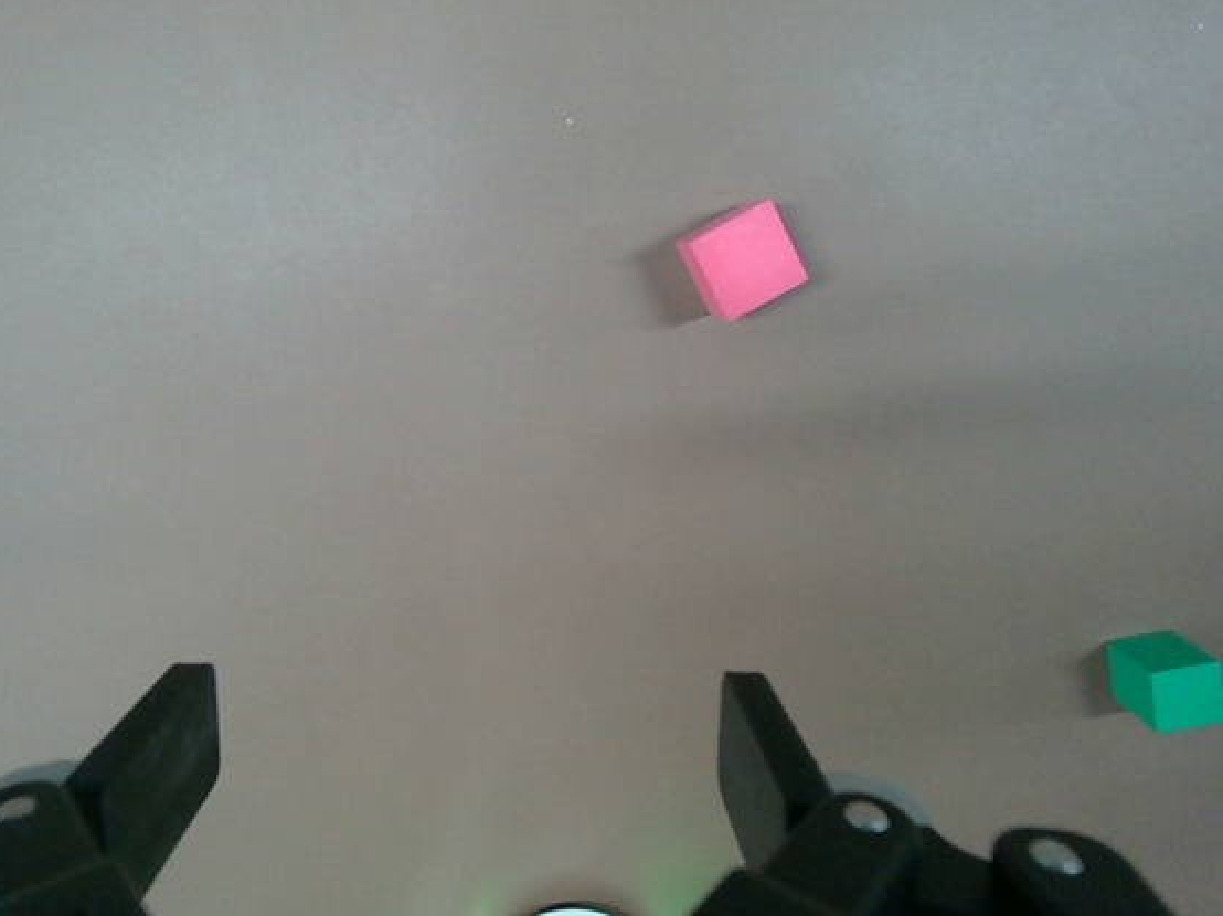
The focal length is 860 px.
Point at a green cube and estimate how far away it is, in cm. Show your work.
Position in the image: (1166, 683)
Opposite edges: (1159, 631), (1174, 732)
Size in pixels = √((1174 - 1159)² + (732 - 631)²) = 102 px
True size ≈ 7.3 cm
Distance from the camera = focal length × true size / size in pixels = 860 × 7.3 / 102 = 61.5 cm
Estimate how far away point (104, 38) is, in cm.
60.2
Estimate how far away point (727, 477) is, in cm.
64.8
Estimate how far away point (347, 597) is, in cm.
67.4
